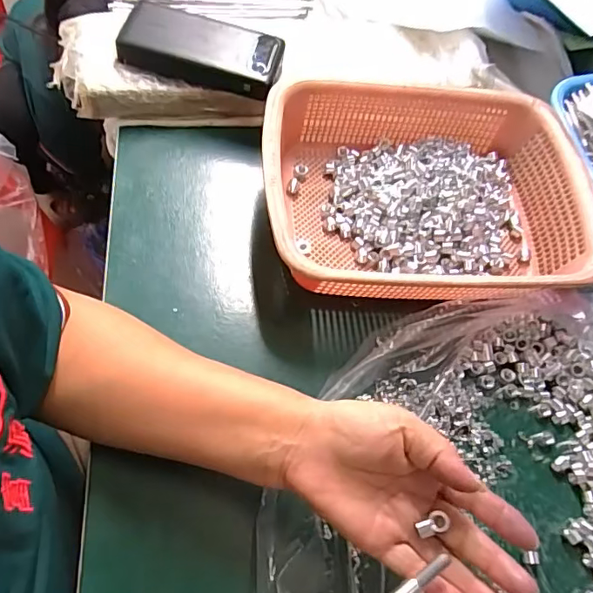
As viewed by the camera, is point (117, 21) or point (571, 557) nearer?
point (571, 557)

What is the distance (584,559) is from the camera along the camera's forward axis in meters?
0.394

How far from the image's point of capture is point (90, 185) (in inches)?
39.75

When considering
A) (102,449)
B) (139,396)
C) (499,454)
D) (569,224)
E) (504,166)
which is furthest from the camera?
(504,166)

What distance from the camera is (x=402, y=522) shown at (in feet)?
1.042

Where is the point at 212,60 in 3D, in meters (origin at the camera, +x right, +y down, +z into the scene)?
(-0.081, -0.224, 0.484)

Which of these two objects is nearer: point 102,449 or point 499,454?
point 102,449

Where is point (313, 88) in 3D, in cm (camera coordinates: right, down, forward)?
(1.6, -19.3, 47.7)

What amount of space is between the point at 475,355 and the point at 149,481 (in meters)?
0.297

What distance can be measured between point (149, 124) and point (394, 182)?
25.6cm

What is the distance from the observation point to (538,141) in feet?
1.709

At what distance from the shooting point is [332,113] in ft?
1.646

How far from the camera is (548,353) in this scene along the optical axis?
0.461m

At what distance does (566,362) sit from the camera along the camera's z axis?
453mm

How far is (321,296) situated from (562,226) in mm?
236

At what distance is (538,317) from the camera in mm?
468

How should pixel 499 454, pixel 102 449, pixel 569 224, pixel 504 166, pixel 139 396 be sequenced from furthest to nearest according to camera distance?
pixel 504 166, pixel 569 224, pixel 499 454, pixel 102 449, pixel 139 396

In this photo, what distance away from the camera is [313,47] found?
1.968 ft

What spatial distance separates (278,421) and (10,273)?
17.8 centimetres

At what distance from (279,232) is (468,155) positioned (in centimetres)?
25.2

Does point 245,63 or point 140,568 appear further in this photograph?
point 245,63

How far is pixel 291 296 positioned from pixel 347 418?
173 mm

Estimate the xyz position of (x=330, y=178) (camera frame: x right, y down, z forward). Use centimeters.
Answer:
(3.4, -11.9, 51.8)
